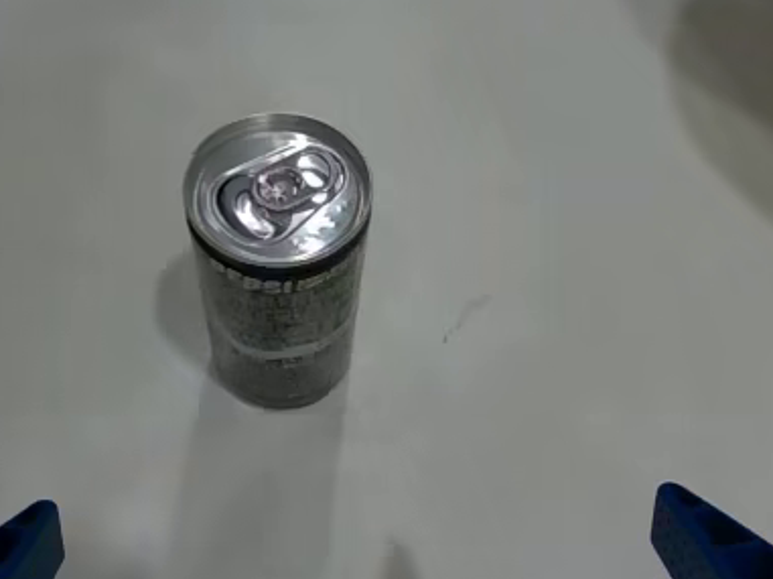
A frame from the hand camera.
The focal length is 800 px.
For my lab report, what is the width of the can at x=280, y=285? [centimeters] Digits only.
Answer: 4.7
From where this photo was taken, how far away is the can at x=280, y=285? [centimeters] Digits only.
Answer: 21.1
